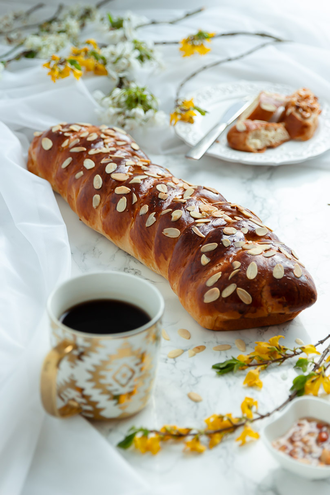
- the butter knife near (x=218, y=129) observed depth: 37 inches
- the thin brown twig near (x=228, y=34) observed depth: 44 inches
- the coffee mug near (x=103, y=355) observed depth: 22 inches
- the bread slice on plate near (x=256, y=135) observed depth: 37 inches
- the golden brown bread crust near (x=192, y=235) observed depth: 28 inches
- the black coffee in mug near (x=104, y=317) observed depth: 24 inches
